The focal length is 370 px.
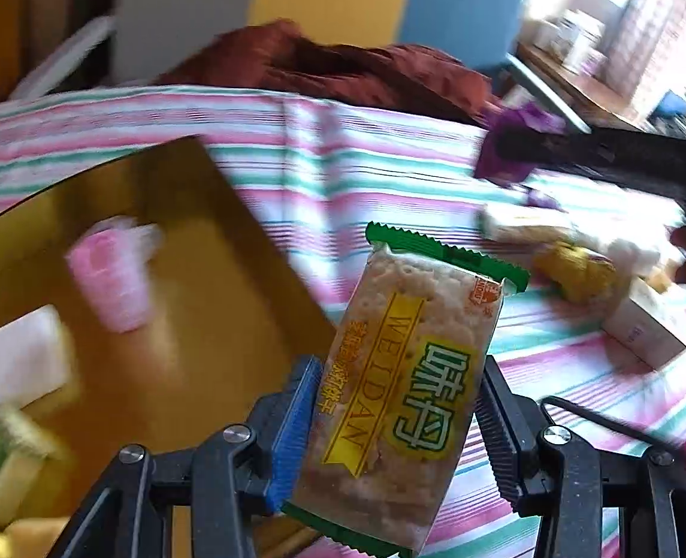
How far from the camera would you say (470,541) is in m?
0.17

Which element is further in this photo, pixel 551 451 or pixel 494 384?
pixel 494 384

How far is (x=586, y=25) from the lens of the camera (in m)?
0.85

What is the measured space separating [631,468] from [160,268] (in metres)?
0.28

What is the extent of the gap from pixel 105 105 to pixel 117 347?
0.34 meters

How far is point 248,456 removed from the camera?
0.244ft

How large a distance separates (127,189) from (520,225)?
0.35m

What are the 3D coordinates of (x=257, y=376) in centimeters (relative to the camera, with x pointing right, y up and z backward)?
(-5.5, -6.1, -22.3)

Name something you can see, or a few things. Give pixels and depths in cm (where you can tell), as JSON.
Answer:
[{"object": "gold tray", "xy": [228, 229], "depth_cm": 27.4}, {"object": "worktop", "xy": [372, 169], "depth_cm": 36.5}, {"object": "green-and-white pack", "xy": [2, 463]}, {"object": "white block", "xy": [14, 361]}, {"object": "cracker packet", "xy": [406, 385], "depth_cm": 9.9}]

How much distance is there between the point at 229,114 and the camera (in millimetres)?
379

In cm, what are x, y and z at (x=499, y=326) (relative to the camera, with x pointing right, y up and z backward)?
(12.7, -4.0, -28.0)

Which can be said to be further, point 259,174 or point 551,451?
point 259,174

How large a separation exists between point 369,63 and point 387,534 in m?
0.60

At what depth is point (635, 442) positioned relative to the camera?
0.743ft

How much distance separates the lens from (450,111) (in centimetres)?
52.5

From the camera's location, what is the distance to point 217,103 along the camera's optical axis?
0.39 meters

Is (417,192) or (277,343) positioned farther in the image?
(417,192)

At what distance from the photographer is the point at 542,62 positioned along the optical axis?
0.95 metres
